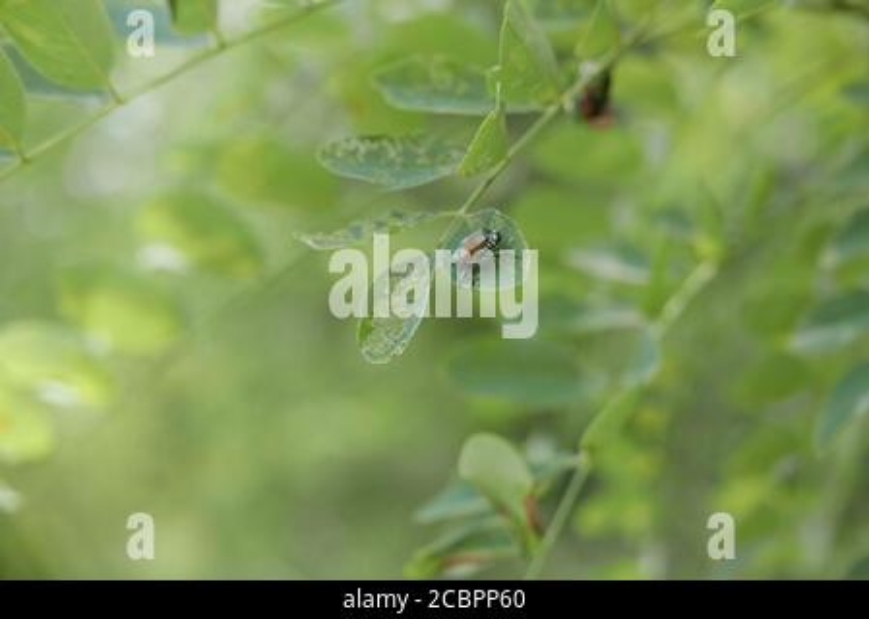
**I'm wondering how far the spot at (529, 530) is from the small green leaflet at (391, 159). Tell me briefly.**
Around 10.7 cm.

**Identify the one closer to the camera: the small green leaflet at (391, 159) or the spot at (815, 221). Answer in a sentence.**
The small green leaflet at (391, 159) is closest.

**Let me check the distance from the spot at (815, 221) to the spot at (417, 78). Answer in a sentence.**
The distance is about 16.3 cm.

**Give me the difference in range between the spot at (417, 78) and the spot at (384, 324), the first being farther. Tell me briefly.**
Roughly 8.4 cm.

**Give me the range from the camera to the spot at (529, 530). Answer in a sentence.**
The spot at (529, 530) sits about 54.1 cm away.

